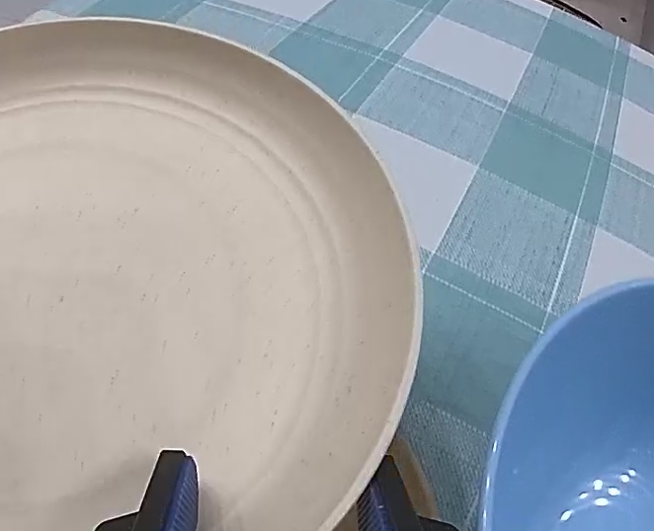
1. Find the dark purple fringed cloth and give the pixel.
Not found.
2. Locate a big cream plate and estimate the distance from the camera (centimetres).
(49,313), 14.8 centimetres
